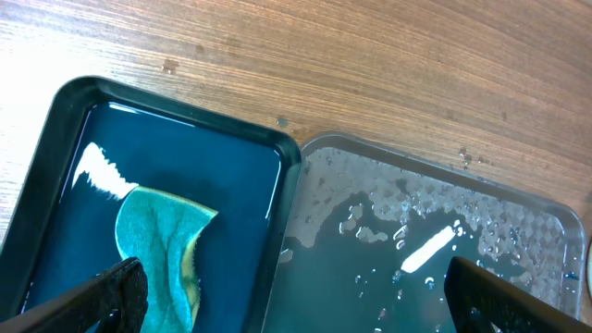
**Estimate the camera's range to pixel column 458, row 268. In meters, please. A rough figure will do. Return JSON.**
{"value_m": 0.09}

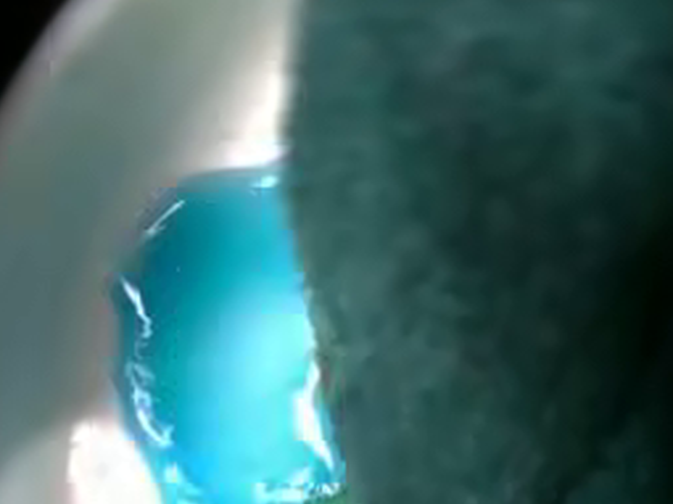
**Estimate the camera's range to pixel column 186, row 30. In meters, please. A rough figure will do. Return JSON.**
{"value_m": 0.10}

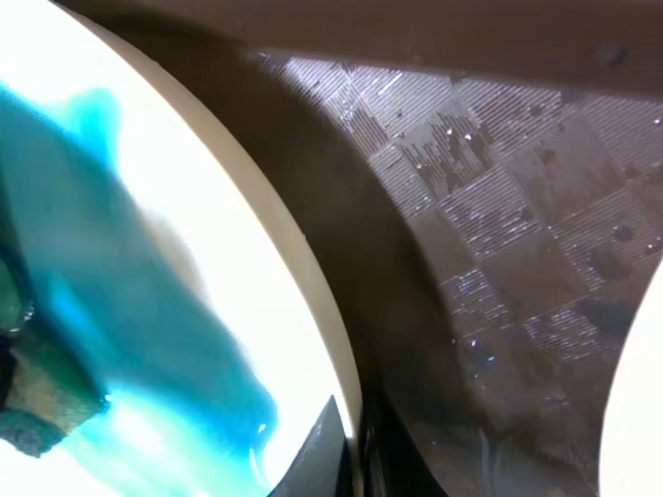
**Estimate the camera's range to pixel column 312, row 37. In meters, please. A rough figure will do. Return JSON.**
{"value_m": 0.07}

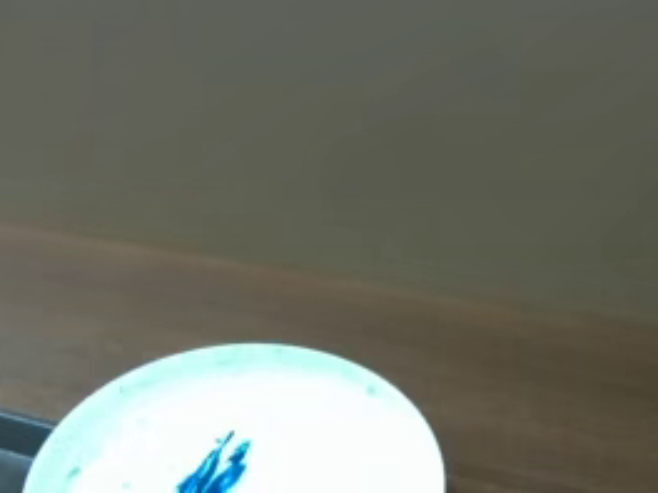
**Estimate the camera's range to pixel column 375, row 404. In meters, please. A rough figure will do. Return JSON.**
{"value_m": 0.39}

